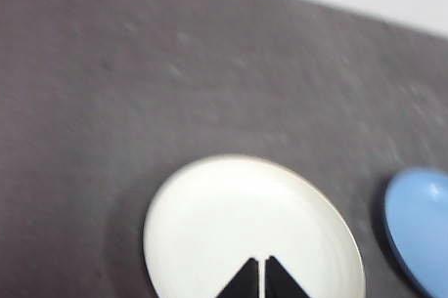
[INFO] estimated depth of the white plate located at (228, 209): 427 mm
